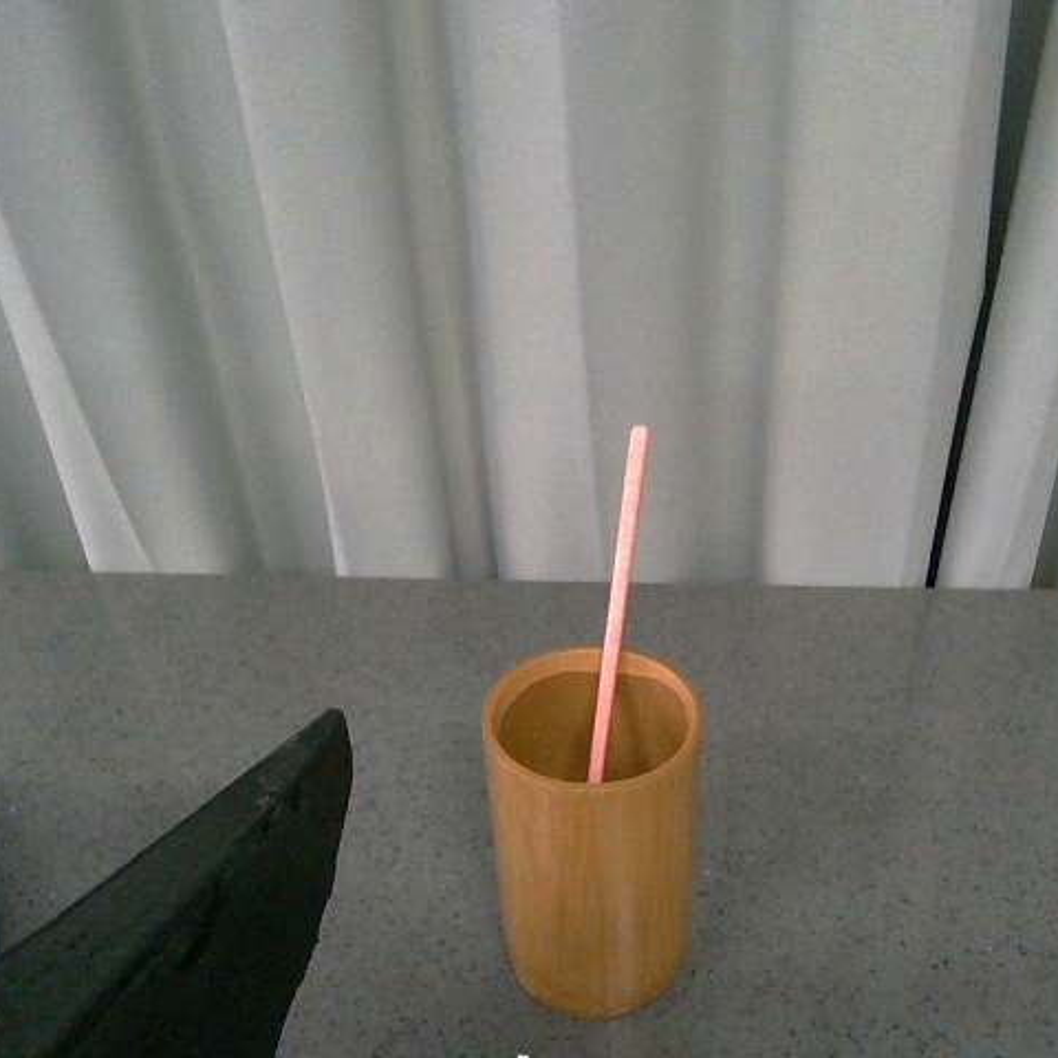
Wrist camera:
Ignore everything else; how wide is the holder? 7.4cm
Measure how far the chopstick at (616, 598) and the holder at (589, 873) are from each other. 10.4cm
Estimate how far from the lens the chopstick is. 35.1cm
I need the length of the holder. 14.7cm
